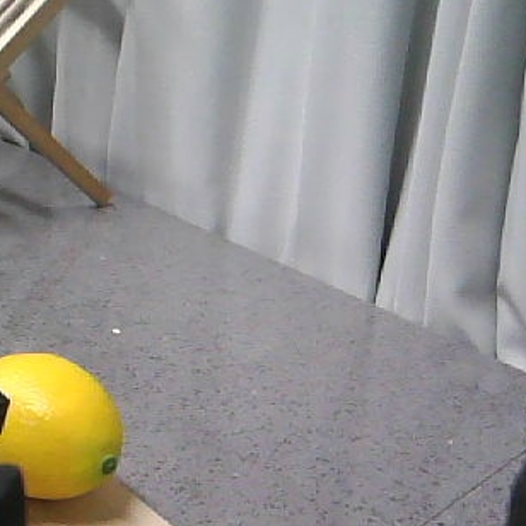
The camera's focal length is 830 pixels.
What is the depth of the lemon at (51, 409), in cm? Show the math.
True span ~ 6.9 cm
Opposite edges: (45, 353), (62, 498)
Span in the image = sqrt((62 - 45)**2 + (498 - 353)**2) = 146 px
Distance from the camera = focal length * true span / span in the image = 830 * 6.9 / 146 = 39.2 cm
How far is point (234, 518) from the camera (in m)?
0.439
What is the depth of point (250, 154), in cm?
80.2
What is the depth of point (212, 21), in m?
0.774
